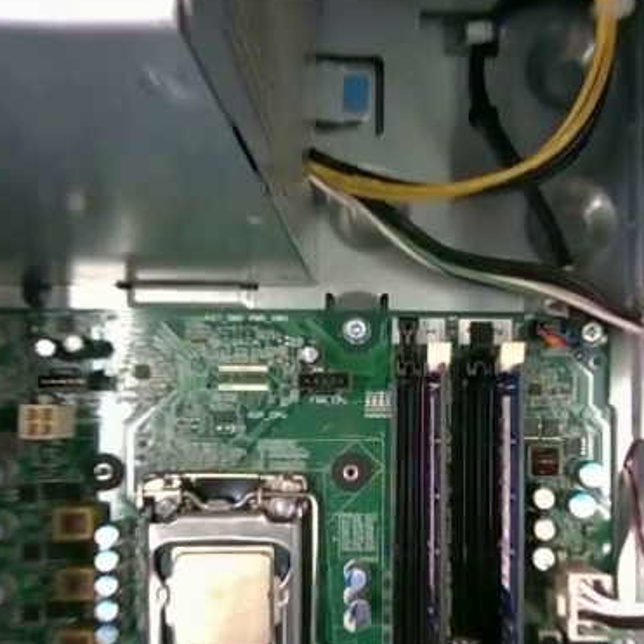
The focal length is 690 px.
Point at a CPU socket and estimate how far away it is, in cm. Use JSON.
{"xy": [231, 535], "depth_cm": 20.5}
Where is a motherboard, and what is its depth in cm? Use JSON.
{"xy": [153, 538], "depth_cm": 20.4}
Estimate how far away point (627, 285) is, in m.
0.224
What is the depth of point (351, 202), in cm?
20.1
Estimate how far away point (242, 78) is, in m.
0.097
